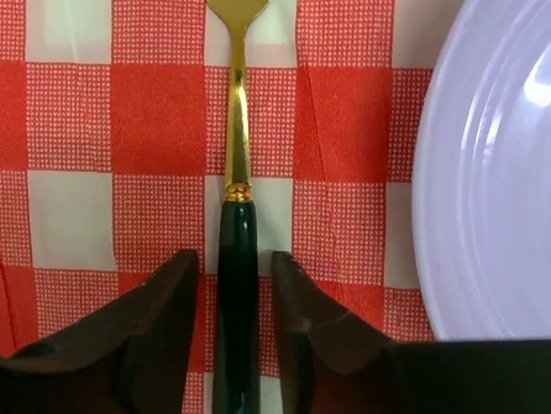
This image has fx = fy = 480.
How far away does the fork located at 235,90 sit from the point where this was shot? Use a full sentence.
Looking through the camera, the fork located at 235,90 is about 14.1cm away.
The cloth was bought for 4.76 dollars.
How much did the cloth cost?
The cloth cost 4.76 dollars.
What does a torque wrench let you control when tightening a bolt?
The amount of torque applied
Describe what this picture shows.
A gripper's dark fingers are on either side of the dark green handle of a gold utensil, which lies on a red and white checked cloth beside a pale lilac plate.
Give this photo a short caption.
Gripper over a green-handled gold utensil
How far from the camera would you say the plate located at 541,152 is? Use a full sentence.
The depth of the plate located at 541,152 is 13.7cm.
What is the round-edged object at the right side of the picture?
It is a pale lilac plate, only partly in view.
